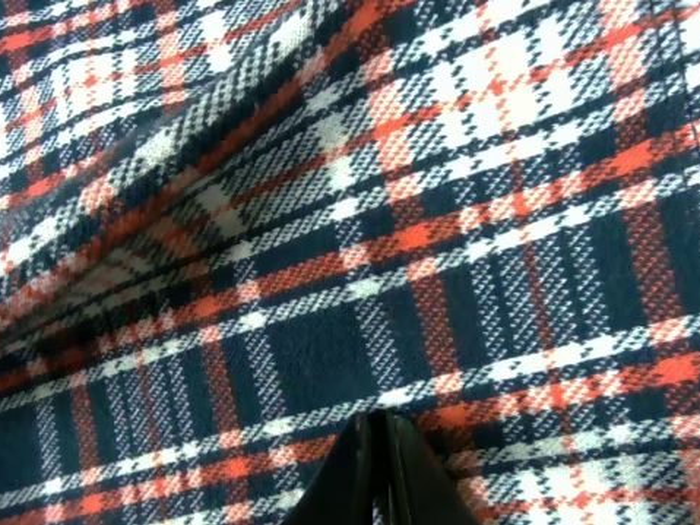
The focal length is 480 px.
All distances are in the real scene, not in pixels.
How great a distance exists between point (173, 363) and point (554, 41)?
0.100 m

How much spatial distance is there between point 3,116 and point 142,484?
0.305 ft

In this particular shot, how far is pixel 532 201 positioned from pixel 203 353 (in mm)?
74

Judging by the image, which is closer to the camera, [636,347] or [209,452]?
[636,347]

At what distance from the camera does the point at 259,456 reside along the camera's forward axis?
0.320 ft

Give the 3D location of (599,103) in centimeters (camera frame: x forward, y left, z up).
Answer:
(7.7, -4.3, 2.7)

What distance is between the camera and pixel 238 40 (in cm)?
10.1

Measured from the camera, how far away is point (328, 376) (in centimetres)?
9.0

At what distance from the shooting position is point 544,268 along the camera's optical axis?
3.11 inches

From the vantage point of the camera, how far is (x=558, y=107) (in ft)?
0.260

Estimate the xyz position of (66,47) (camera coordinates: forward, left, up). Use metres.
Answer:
(0.115, 0.065, 0.050)

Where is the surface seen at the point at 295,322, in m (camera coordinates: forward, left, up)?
(0.094, 0.010, -0.012)

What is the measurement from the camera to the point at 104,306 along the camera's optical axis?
0.380 ft

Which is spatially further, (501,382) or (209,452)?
(209,452)

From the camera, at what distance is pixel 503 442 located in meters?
0.079

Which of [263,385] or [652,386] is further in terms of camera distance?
[263,385]

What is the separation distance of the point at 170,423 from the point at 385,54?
90mm

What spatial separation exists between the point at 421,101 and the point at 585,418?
62 millimetres

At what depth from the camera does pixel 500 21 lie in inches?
3.19

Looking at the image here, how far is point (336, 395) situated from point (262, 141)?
52 millimetres

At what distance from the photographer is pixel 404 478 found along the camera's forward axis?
6.6 centimetres
